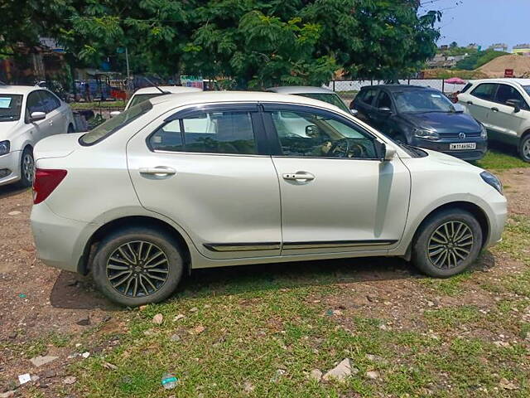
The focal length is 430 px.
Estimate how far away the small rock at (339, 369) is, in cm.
274.0
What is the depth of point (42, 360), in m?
2.846
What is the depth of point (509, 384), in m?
2.635
